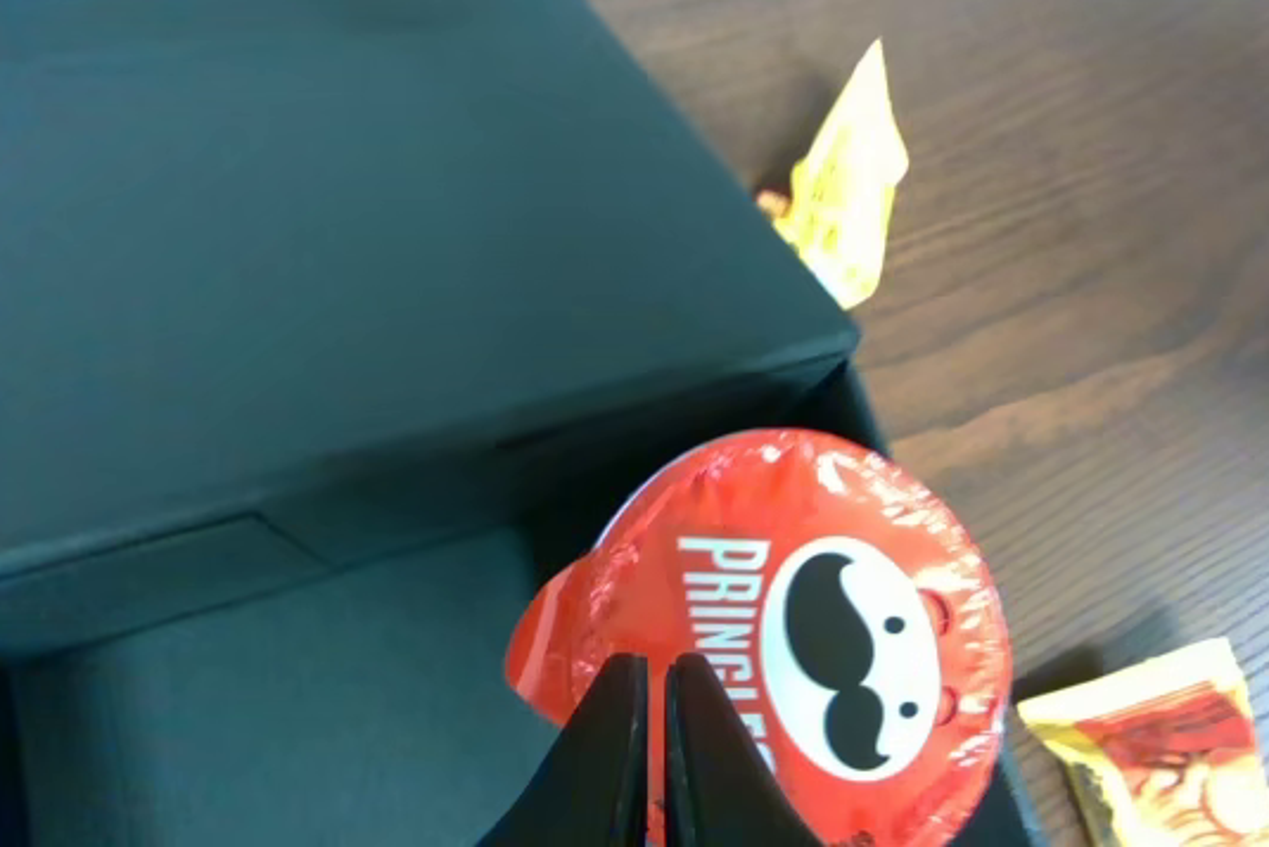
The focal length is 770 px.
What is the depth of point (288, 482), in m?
0.131
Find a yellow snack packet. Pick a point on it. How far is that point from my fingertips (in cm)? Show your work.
Where the fingertips would meet: pixel (645, 693), depth ≈ 9.5 cm
Yellow snack packet: pixel (1146, 729), depth ≈ 21.4 cm
Ahead = object depth − fingertip depth = 21.4 − 9.5 = 11.9 cm
Right of the fingertips ≈ 14.0 cm
Down from the fingertips ≈ 5.3 cm
Total distance = √(ahead² + right² + down²) = √(11.9² + 14.0² + 5.3²) = 19.1 cm
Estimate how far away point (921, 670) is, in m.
0.114
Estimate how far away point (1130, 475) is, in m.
0.260
